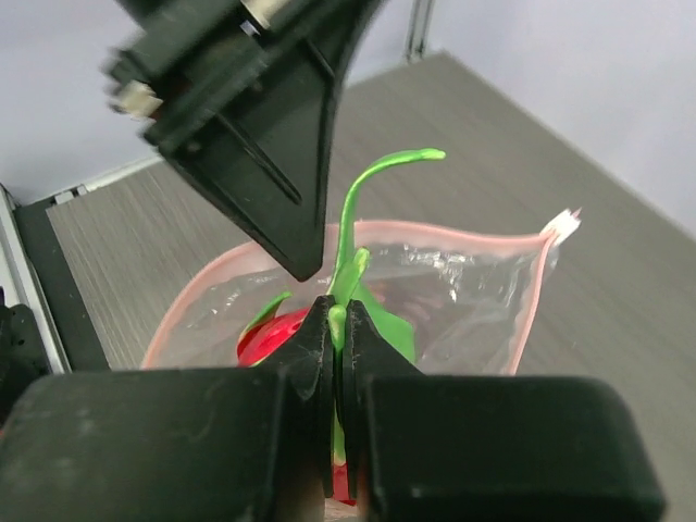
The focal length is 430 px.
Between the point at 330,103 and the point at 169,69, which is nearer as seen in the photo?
the point at 169,69

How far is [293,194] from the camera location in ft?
0.553

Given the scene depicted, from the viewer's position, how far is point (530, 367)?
46.4 centimetres

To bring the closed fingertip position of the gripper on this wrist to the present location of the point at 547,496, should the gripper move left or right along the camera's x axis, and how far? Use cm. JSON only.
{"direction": "right", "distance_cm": 1.7}

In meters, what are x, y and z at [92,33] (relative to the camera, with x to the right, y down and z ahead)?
(-0.310, -0.275, 0.510)

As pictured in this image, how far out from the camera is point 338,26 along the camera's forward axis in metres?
0.144

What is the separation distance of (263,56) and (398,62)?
0.779 m

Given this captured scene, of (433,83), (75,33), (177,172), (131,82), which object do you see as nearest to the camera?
(131,82)

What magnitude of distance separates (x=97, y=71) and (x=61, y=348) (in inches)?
13.75

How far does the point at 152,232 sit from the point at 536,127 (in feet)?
1.954

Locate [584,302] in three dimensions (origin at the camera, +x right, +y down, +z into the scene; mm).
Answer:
(283, 51, 510)

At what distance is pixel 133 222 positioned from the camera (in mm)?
551

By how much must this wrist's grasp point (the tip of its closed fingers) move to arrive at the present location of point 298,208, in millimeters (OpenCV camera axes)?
(-18, -39, 23)

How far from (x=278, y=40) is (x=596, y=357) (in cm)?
48.6

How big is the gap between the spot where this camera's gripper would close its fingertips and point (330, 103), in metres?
0.076

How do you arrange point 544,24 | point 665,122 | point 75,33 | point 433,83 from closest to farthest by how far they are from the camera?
point 75,33
point 665,122
point 544,24
point 433,83

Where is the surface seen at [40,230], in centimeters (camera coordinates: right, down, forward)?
(-39.9, -3.9, 54.5)

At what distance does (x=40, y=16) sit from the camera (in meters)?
0.471

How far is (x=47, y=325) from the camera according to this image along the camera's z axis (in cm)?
46.7

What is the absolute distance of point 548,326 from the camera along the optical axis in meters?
0.491

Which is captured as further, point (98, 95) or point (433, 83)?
point (433, 83)

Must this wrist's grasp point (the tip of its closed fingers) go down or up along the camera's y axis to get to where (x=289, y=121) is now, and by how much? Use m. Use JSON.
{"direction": "up", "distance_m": 0.069}

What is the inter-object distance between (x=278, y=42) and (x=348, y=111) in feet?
1.893

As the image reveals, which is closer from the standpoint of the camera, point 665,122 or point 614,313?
point 614,313

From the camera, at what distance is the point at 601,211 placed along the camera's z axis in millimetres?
590

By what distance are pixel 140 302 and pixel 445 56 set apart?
663mm

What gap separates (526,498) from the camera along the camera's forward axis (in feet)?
0.097
